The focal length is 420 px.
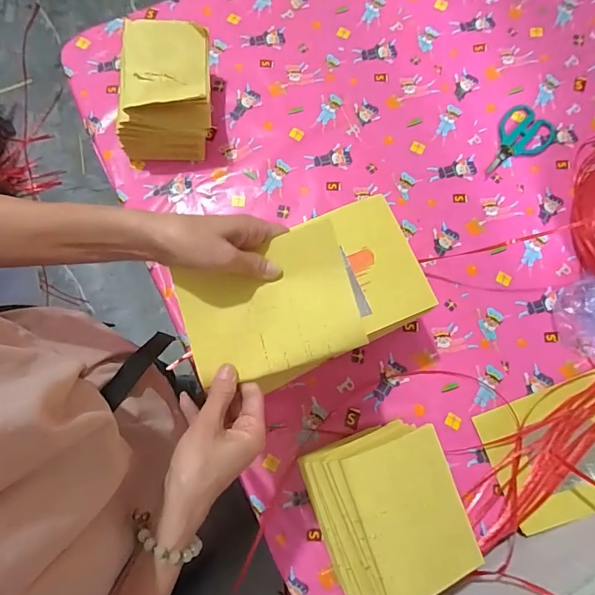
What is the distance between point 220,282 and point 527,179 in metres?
0.551

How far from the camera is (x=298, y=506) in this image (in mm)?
564

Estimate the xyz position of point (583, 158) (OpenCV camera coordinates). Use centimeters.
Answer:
(45.6, -22.2, 67.1)

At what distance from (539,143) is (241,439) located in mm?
657

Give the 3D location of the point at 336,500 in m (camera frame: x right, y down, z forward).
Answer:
(0.044, 0.231, 0.478)

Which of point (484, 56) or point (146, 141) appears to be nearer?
point (146, 141)

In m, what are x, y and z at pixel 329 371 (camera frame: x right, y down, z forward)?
(0.047, 0.106, 0.603)

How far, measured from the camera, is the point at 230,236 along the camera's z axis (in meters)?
0.358

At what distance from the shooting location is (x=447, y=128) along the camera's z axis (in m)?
0.684

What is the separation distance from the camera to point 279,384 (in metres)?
0.598

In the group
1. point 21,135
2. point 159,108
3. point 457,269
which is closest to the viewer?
point 159,108

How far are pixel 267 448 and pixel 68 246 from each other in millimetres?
371

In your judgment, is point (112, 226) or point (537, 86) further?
point (537, 86)

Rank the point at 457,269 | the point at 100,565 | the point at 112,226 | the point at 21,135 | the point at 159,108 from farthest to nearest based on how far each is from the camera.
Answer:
the point at 21,135 > the point at 457,269 > the point at 159,108 > the point at 112,226 > the point at 100,565

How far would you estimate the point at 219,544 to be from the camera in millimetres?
858

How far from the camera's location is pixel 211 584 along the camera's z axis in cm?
79.1

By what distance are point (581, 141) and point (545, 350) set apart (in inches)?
13.77

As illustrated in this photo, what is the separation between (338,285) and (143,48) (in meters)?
0.471

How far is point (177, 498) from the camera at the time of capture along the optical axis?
1.045 ft

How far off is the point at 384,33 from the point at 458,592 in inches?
33.14

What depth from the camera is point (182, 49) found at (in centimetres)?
59.8

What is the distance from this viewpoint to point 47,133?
148.2cm

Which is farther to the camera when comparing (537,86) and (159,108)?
(537,86)
